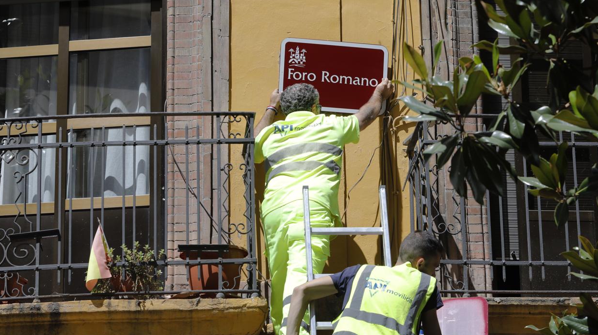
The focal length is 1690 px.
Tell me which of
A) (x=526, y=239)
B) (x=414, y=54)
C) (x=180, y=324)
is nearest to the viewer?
(x=414, y=54)

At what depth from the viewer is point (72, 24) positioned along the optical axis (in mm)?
15546

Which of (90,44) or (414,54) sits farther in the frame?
(90,44)

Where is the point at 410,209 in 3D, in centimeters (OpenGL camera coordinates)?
(86, -32, -1312)

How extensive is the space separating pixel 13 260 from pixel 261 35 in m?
2.83

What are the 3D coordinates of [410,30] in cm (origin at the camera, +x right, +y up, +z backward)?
(95, 117, -1442)

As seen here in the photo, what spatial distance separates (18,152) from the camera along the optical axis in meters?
13.5

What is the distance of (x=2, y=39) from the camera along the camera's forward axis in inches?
622

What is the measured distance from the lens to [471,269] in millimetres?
13422

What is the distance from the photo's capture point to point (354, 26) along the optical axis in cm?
1438

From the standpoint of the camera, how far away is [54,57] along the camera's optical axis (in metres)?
15.6

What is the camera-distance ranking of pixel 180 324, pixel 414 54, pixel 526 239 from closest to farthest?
pixel 414 54
pixel 180 324
pixel 526 239

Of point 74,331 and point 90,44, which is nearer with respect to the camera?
point 74,331

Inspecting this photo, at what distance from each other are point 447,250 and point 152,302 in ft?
8.95

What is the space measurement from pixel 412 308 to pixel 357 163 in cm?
530

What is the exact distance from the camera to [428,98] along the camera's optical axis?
45.2ft

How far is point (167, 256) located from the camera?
530 inches

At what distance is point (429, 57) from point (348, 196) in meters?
1.44

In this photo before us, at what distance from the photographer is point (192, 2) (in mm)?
14633

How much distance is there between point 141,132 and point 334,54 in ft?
6.68

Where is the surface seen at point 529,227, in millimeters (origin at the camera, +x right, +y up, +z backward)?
(1767, -459, -13009)

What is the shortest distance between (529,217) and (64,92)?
4395 millimetres

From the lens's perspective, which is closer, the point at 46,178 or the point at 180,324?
the point at 180,324
